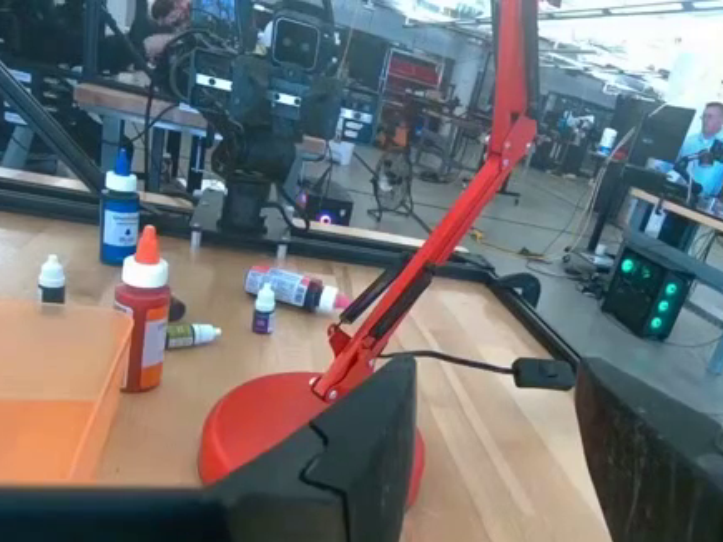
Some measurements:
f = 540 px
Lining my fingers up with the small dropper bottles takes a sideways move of 278 mm left.
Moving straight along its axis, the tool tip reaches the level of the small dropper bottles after 251 mm.
